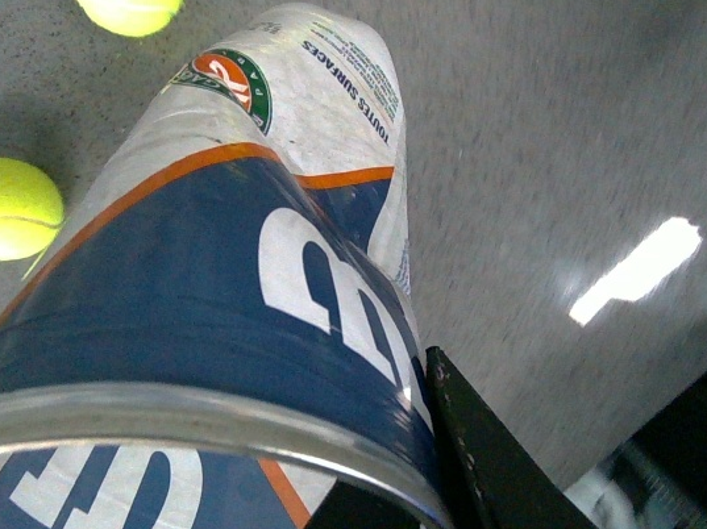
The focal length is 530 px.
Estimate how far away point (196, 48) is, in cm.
35.2
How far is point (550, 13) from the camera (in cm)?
35.8
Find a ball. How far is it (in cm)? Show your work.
Position in the image: (3, 205)
Edges: (3, 158), (3, 259)
Apparent span = 259 - 158 = 101 px
True span ≈ 6.3 cm
Depth = focal length · true span / apparent span = 530 · 6.3 / 101 = 33.1 cm
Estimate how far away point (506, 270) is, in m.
0.383
